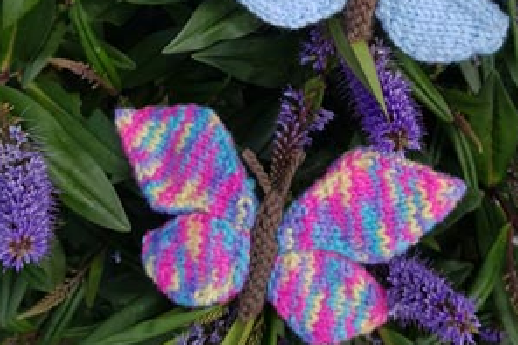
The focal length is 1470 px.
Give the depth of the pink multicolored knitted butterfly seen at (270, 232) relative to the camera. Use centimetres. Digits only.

57.2

